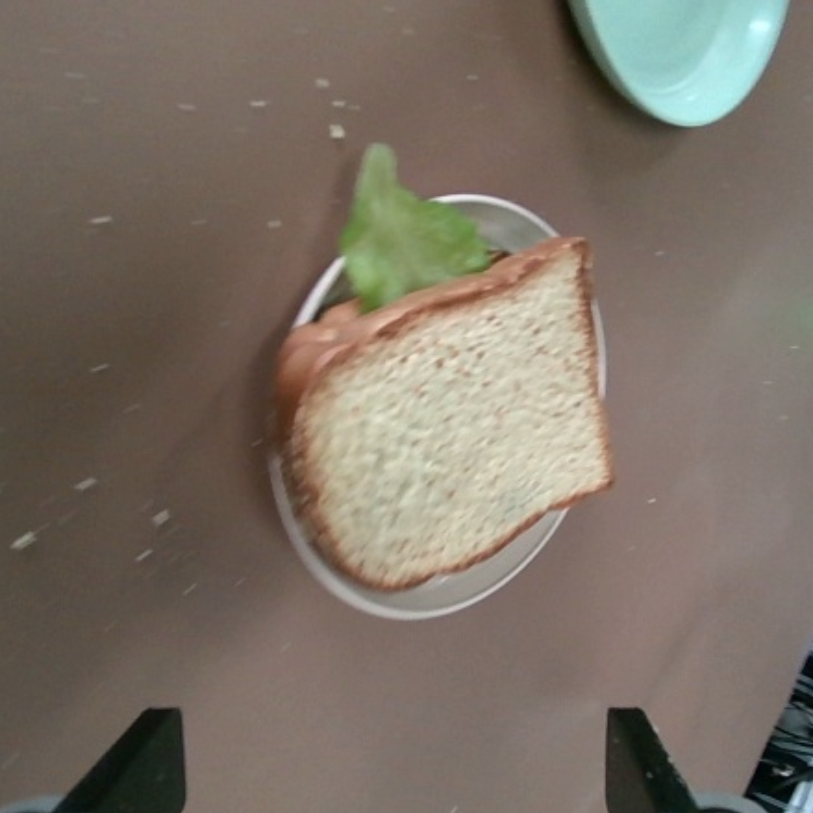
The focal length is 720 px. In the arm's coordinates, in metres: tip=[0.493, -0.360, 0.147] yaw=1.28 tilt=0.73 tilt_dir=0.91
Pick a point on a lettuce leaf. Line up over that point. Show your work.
Lettuce leaf: pixel (399, 239)
Spot straight below the gripper: (154, 514)
Error right in the image: about 0.107 m
Error up in the image: about 0.100 m
Image right, in the arm's axes = (cos(yaw), sin(yaw)) = (cos(1.28), sin(1.28)) = (0.287, 0.958)
Image up, in the arm's axes = (-sin(yaw), cos(yaw)) = (-0.958, 0.287)
Move = error right * image right + error up * image up = 0.107 * (0.287, 0.958) + 0.100 * (-0.958, 0.287) = (-0.065, 0.131) m
Target = tip + move = (0.493, -0.360) + (-0.065, 0.131) = (0.428, -0.229) m
Length of the move = sqrt((-0.065)^2 + 0.131^2) = 0.146 m
Lined up to begin with (within 0.02 m)? 0.146 >= 0.02, so no
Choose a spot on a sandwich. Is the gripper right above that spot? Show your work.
Sandwich: pixel (449, 417)
Spot straight below the gripper: (154, 514)
Error right in the image: about 0.103 m
Error up in the image: about 0.031 m
Image right, in the arm's axes = (cos(yaw), sin(yaw)) = (cos(1.28), sin(1.28)) = (0.287, 0.958)
Image up, in the arm's axes = (-sin(yaw), cos(yaw)) = (-0.958, 0.287)
Move = error right * image right + error up * image up = 0.103 * (0.287, 0.958) + 0.031 * (-0.958, 0.287) = (0.000, 0.108) m
Target = tip + move = (0.493, -0.360) + (0.000, 0.108) = (0.493, -0.252) m
Length of the move = sqrt(0.000^2 + 0.108^2) = 0.108 m
Lined up (within 0.02 m)? 0.108 >= 0.02, so no
